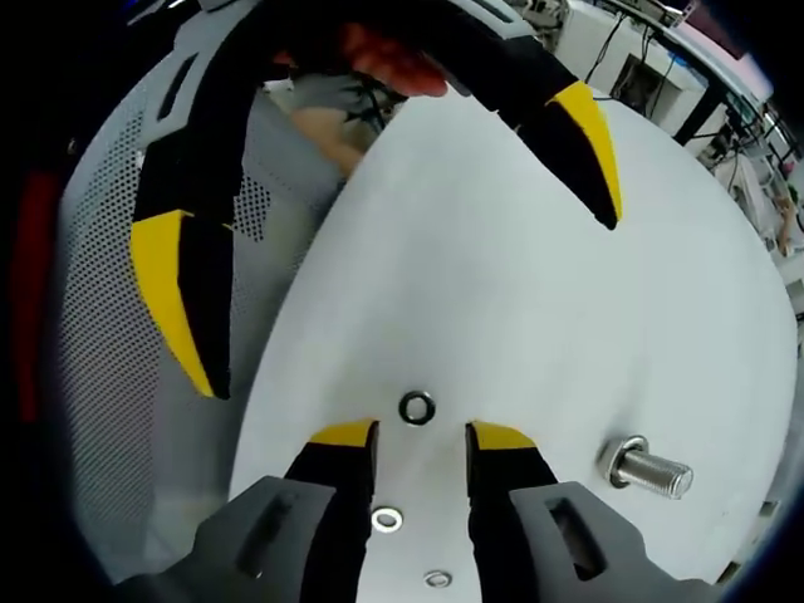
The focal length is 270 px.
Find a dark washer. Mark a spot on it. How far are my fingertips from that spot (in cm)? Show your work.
Where the fingertips would meet: at (419, 429), depth ≈ 12.5 cm
Dark washer: at (415, 407), depth ≈ 13.8 cm
Ahead = object depth - fingertip depth = 13.8 - 12.5 = 1.3 cm
Right of the fingertips ≈ -0.2 cm
Down from the fingertips ≈ -0.7 cm
Distance = √(ahead² + right² + down²) = √(1.3² + (-0.2)² + (-0.7)²) = 1.5 cm
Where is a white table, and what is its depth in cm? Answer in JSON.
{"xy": [503, 289], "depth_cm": 14.9}
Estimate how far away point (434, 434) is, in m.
0.134
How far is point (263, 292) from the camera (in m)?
0.161
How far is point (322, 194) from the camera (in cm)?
17.0
